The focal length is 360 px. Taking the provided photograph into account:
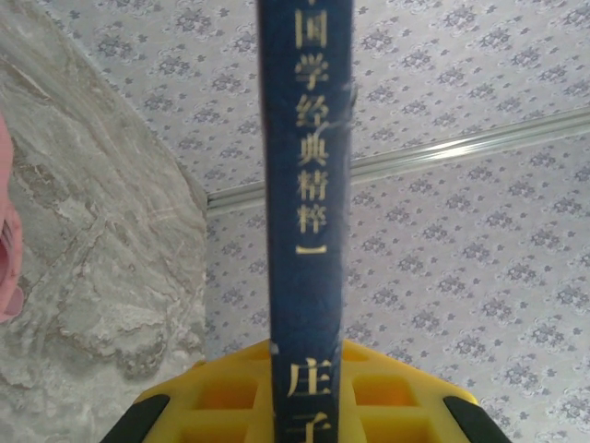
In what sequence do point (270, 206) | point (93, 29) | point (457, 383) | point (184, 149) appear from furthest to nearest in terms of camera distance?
point (184, 149)
point (457, 383)
point (93, 29)
point (270, 206)

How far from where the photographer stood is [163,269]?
64.0 cm

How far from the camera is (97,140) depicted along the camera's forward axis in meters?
0.526

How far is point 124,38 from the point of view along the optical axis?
0.530 meters

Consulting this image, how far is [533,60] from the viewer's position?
63.4cm

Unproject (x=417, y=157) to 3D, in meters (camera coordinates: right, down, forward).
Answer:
(0.283, -0.146, 0.824)

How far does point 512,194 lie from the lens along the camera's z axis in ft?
2.487

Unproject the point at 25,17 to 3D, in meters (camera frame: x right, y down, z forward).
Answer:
(-0.325, -0.248, 0.436)

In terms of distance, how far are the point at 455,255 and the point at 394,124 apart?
0.974ft

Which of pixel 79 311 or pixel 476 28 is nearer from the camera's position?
pixel 79 311

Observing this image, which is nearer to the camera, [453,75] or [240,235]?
[453,75]

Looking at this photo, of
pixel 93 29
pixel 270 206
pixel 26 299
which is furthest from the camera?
pixel 93 29

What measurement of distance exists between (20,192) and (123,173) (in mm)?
197

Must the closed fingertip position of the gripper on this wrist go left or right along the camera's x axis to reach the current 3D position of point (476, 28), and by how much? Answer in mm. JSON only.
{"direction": "right", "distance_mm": 291}

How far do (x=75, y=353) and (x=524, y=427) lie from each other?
682 mm

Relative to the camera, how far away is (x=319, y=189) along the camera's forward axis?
4.7 cm

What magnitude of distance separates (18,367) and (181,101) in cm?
46.9

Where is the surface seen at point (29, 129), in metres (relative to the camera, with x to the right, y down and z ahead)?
(-0.303, -0.105, 0.411)

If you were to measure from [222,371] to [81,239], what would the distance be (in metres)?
0.464

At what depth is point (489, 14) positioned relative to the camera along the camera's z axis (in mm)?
553

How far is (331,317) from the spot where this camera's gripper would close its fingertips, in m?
0.047

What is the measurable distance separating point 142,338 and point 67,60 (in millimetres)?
410

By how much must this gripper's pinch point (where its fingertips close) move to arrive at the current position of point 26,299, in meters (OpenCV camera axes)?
(-0.276, 0.045, 0.275)

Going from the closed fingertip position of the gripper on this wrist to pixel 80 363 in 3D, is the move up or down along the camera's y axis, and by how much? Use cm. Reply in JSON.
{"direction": "down", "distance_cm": 13.1}

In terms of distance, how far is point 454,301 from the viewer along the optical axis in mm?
695

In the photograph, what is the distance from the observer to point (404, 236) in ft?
2.539

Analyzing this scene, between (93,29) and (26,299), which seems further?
(93,29)
